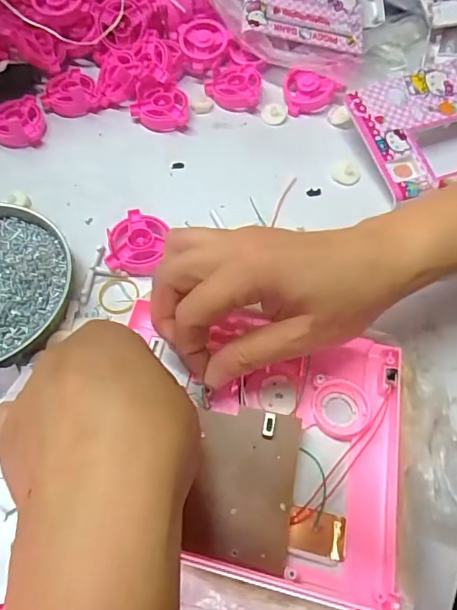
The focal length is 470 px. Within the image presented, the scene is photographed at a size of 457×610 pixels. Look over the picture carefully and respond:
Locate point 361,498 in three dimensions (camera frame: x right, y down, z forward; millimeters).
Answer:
(69, 101, 257)

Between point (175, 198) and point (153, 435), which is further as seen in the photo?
point (175, 198)

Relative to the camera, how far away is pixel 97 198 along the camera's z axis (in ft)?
1.28

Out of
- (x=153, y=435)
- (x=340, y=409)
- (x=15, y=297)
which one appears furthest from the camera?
(x=15, y=297)

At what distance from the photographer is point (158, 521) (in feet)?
0.47

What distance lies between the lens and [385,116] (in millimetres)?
401

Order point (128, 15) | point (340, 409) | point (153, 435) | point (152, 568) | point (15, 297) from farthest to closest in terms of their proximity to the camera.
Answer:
point (128, 15), point (15, 297), point (340, 409), point (153, 435), point (152, 568)

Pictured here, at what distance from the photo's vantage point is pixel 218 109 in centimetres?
44.4

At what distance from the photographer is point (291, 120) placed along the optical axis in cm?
44.1

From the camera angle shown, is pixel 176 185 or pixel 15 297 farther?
pixel 176 185

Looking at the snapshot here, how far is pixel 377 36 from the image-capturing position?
473 millimetres

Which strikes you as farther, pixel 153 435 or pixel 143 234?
pixel 143 234

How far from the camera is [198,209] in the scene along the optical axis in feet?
1.27

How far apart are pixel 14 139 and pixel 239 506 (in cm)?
35.5

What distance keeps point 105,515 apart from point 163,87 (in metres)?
0.40

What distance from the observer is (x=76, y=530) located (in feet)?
0.46

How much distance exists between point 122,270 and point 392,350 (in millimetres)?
193

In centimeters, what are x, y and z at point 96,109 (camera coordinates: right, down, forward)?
(-12.7, -18.8, 43.9)

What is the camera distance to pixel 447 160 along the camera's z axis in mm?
432

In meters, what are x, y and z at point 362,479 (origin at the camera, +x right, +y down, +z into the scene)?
(0.071, 0.093, 0.262)

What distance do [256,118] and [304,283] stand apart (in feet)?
0.88

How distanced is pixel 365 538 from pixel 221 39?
437mm

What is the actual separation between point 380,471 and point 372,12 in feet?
1.45
